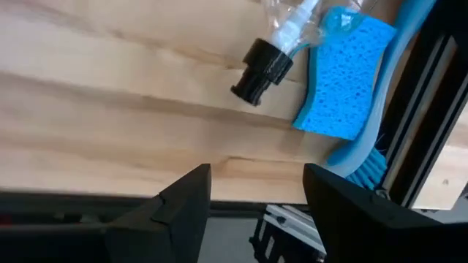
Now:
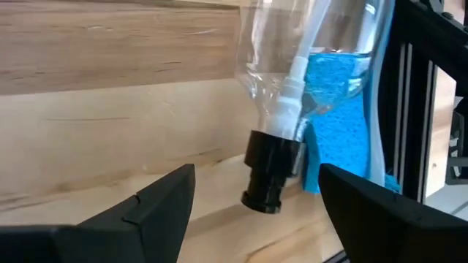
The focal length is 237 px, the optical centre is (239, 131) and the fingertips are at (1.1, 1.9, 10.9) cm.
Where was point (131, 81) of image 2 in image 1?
out of view
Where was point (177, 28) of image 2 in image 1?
out of view
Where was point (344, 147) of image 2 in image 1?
[341, 103]
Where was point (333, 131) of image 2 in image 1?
[333, 83]
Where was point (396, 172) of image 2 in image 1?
[389, 156]
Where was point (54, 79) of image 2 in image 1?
out of view
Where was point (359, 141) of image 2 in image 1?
[359, 106]
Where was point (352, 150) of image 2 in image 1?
[349, 110]
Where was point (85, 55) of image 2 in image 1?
out of view
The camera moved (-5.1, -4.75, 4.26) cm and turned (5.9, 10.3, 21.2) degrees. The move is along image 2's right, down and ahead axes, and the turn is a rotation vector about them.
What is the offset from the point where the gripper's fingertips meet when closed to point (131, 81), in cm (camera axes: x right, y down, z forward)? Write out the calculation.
Match in image 1: out of view, so can't triangulate
Depth by eye: about 14.6 cm
Right of the camera = (x - centre x) * depth / focal length = (131 - 239) * 14.6 / 237 = -6.7 cm
Down from the camera = (y - centre y) * depth / focal length = (81 - 131) * 14.6 / 237 = -3.1 cm
From the fingertips = (right, down, depth) - fingertips = (-6.7, -3.1, 14.6) - (1.1, 1.9, 10.9) = (-7.8, -5.0, 3.7) cm
Is that point where the fingertips would close? no
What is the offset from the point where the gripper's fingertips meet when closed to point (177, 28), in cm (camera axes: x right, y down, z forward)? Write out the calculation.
Match in image 1: out of view, so can't triangulate
Depth by eye: about 15.4 cm
Right of the camera = (x - centre x) * depth / focal length = (177 - 239) * 15.4 / 237 = -4.0 cm
Down from the camera = (y - centre y) * depth / focal length = (28 - 131) * 15.4 / 237 = -6.7 cm
From the fingertips = (right, down, depth) - fingertips = (-4.0, -6.7, 15.4) - (1.1, 1.9, 10.9) = (-5.1, -8.6, 4.5) cm
Is that point where the fingertips would close? no
